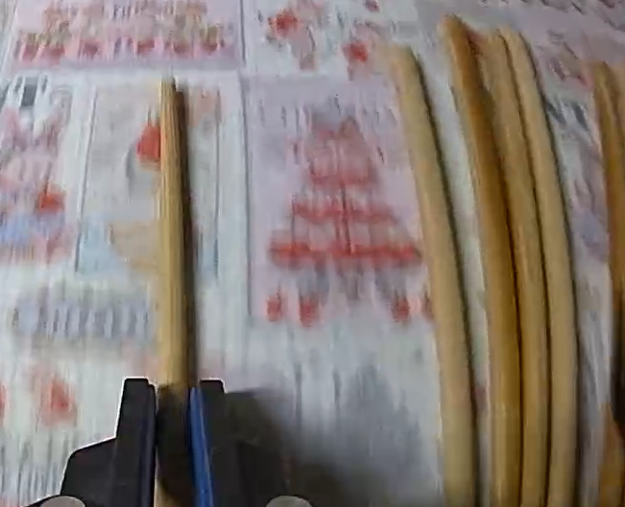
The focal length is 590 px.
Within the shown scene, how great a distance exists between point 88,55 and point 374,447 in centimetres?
13.7

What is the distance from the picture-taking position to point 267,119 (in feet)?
0.534

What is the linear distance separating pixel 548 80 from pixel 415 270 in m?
0.091

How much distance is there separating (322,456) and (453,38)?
133 millimetres

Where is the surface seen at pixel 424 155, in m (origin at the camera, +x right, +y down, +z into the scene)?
(0.032, -0.027, 0.163)

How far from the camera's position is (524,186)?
16.3 cm

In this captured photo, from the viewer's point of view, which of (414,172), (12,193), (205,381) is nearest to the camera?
(205,381)

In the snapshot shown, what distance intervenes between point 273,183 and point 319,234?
1.8cm

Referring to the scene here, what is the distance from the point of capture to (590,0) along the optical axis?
0.210 m

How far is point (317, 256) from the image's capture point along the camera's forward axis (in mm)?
150

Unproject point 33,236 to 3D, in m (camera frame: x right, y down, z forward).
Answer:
(-0.071, -0.004, 0.140)

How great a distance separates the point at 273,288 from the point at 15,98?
0.309 feet

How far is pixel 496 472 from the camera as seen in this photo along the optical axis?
0.445ft

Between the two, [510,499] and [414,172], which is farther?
[414,172]

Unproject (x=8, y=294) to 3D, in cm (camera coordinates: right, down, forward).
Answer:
(-7.5, 1.1, 13.3)

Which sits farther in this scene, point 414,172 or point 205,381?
point 414,172

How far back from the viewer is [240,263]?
0.479ft

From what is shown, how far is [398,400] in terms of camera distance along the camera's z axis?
0.141 metres

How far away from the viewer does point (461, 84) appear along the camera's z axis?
6.85 inches

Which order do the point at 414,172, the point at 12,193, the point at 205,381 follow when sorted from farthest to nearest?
the point at 414,172 > the point at 12,193 > the point at 205,381

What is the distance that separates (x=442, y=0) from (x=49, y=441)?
0.607 ft

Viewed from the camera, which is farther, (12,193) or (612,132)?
(612,132)

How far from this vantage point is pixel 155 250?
144 mm
